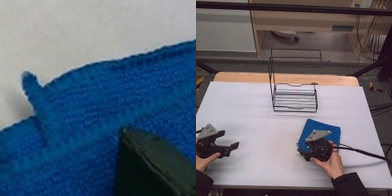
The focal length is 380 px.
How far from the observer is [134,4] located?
162 mm

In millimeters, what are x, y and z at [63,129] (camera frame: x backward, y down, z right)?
(-99, 8, -9)

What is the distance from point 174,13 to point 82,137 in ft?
0.275

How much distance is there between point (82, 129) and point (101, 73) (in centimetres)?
1.9

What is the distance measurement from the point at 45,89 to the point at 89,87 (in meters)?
0.012

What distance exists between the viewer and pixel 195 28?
6.33 inches

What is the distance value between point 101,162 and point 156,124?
0.063ft

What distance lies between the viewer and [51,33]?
0.483ft

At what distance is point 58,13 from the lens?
153 mm

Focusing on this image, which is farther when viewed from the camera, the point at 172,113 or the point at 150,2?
the point at 150,2

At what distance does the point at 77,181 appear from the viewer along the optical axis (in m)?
0.094

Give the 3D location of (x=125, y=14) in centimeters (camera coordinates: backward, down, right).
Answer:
(-15.8, -3.2, 1.0)

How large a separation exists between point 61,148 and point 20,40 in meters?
0.061

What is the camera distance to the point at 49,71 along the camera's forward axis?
13.8 centimetres

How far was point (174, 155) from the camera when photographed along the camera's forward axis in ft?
0.273

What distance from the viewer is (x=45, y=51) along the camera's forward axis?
0.143 m

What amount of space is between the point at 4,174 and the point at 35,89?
0.088ft

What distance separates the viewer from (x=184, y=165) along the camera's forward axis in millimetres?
78

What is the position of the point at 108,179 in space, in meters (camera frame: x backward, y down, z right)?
(-0.097, 0.021, 0.002)

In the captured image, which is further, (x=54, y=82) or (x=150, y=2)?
(x=150, y=2)
